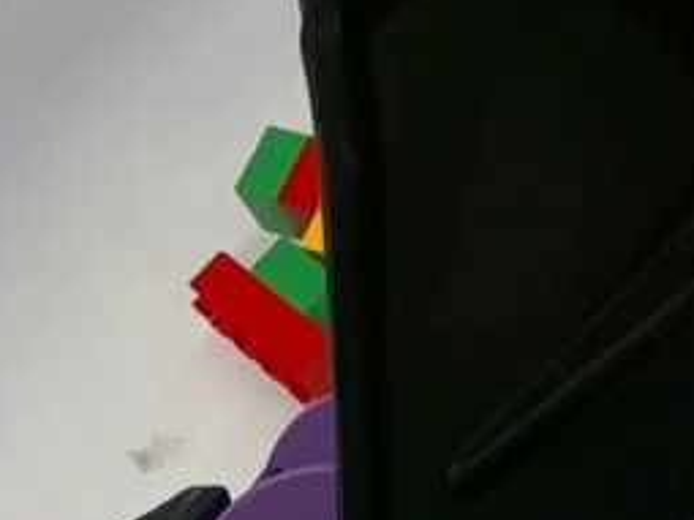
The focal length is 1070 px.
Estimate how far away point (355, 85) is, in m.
0.079
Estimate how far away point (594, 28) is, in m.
0.080
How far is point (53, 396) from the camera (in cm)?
43.2
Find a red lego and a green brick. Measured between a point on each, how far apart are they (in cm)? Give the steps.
Red lego: at (262, 325), depth: about 39.0 cm
Green brick: at (281, 148), depth: about 42.0 cm
Offset across the image: about 7.2 cm
Depth offset = 42.0 - 39.0 = 3.0 cm
Distance = sqrt(offset across the image^2 + depth offset^2) = sqrt(7.2^2 + 3.0^2) = 7.8 cm
